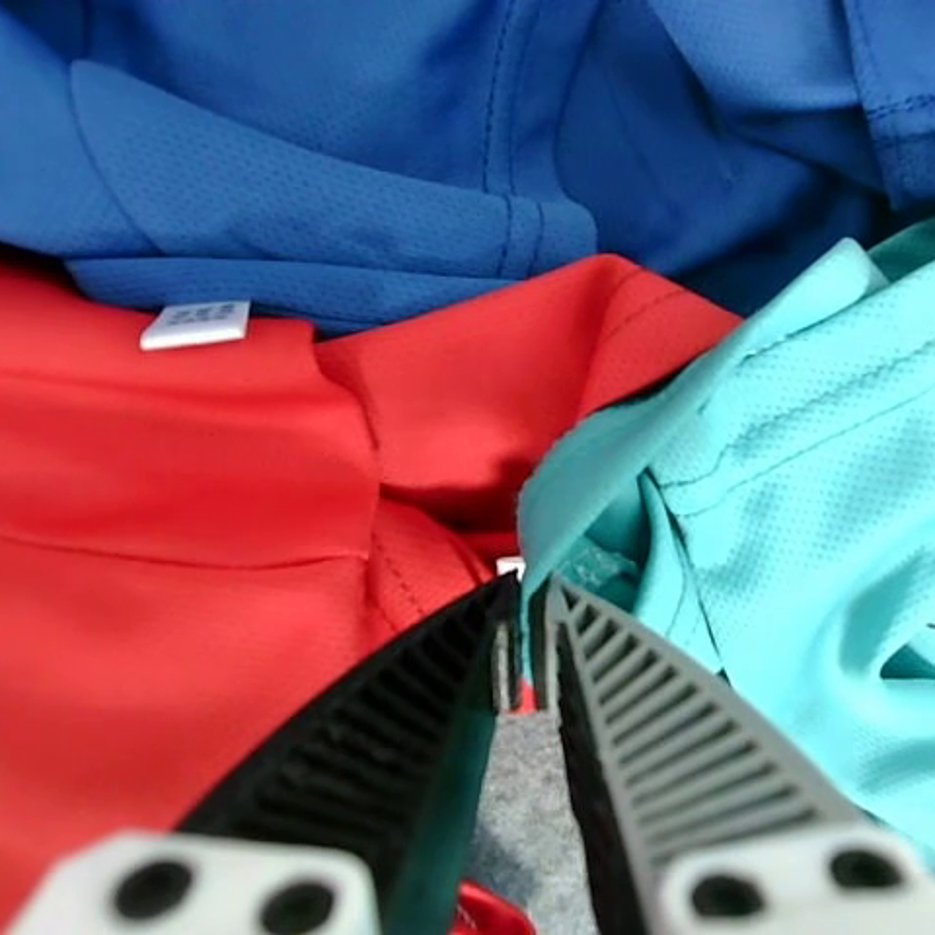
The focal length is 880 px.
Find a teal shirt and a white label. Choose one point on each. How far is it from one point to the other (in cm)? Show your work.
Teal shirt: at (883, 505), depth ≈ 14.9 cm
White label: at (197, 324), depth ≈ 12.8 cm
Gap across the image ≈ 11.0 cm
Depth gap = 14.9 − 12.8 = 2.1 cm
Distance = √(gap across the image² + depth gap²) = √(11.0² + 2.1²) = 11.2 cm
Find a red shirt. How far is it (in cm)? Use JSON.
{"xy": [164, 528], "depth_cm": 13.1}
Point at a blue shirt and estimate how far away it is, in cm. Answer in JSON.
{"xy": [435, 115], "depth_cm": 15.1}
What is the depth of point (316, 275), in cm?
13.7
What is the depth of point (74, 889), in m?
0.071
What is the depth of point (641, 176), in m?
0.169
